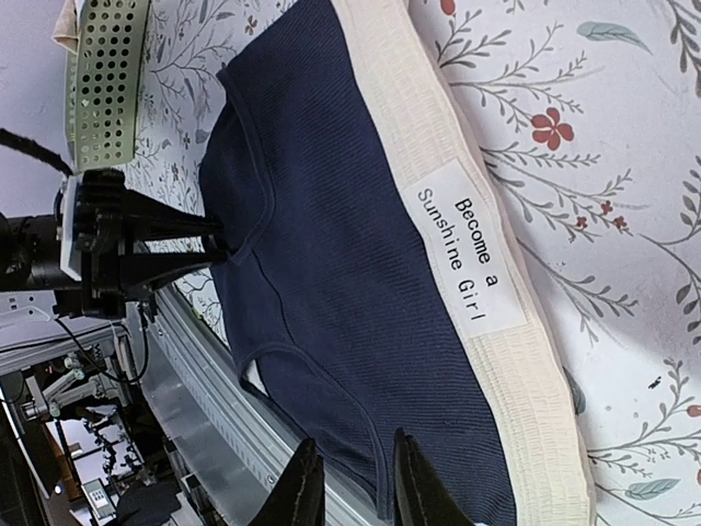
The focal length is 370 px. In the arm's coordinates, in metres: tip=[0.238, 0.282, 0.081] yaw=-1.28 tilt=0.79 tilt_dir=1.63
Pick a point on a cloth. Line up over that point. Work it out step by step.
Cloth: at (334, 301)
Where the gripper would land: (475, 356)
Gap right in the picture ≈ -0.082 m
Gap up in the picture ≈ 0.002 m
Picture right, in the arm's axes = (cos(yaw), sin(yaw)) = (cos(-1.28), sin(-1.28)) = (0.287, -0.958)
Picture up, in the arm's axes = (-sin(yaw), cos(yaw)) = (0.958, 0.287)
Move = gap right · picture right + gap up · picture up = -0.082 · (0.287, -0.958) + 0.002 · (0.958, 0.287) = (-0.022, 0.079) m
New position = tip + move = (0.238, 0.282) + (-0.022, 0.079) = (0.216, 0.361) m
Length of the move = √((-0.022)² + 0.079²) = 0.082 m
Lined up before moving (within 0.02 m)? 0.082 ≥ 0.02, so no
